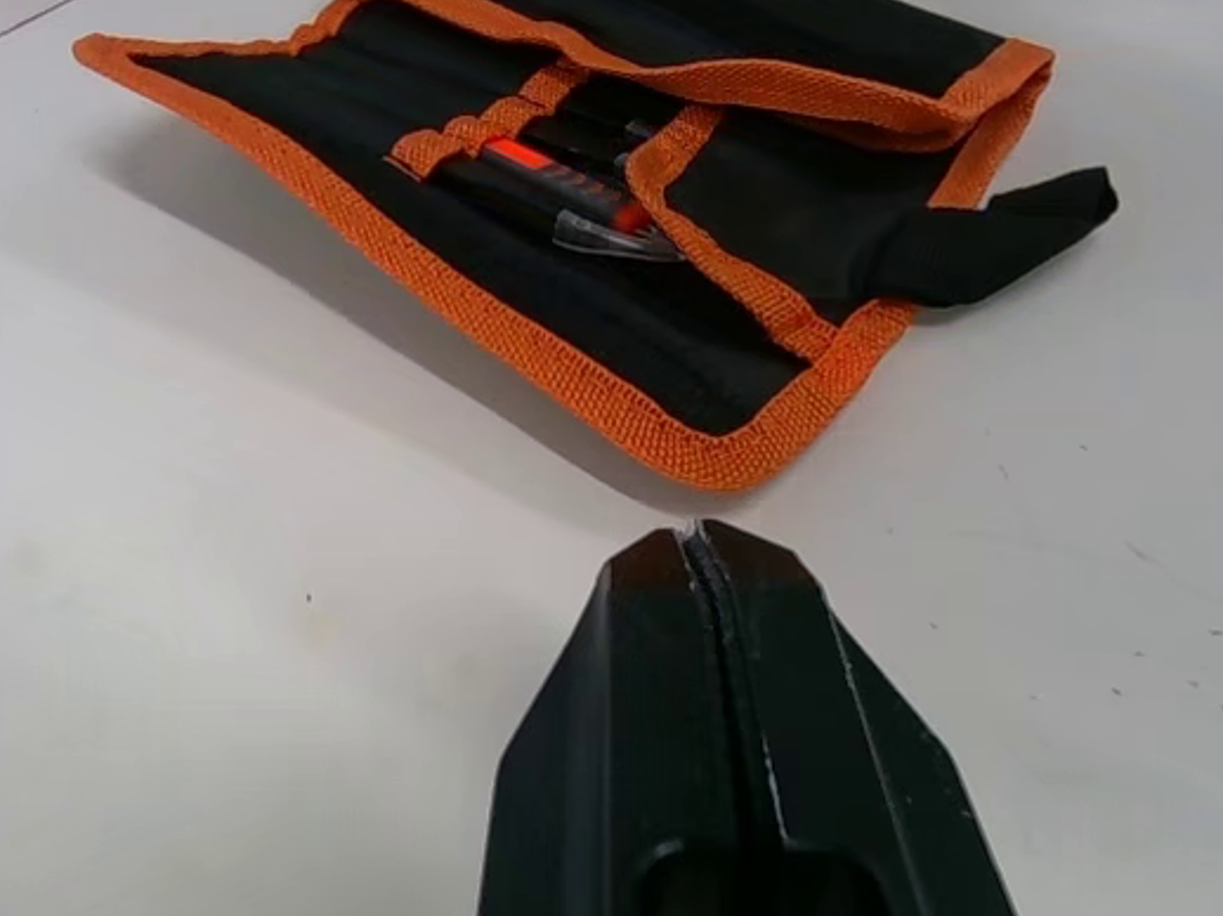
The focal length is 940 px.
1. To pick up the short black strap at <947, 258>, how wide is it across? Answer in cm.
1.6
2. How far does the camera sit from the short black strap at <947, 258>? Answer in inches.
7.3
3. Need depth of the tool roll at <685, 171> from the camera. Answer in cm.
19.9
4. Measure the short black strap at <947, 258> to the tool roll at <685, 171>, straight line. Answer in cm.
5.7
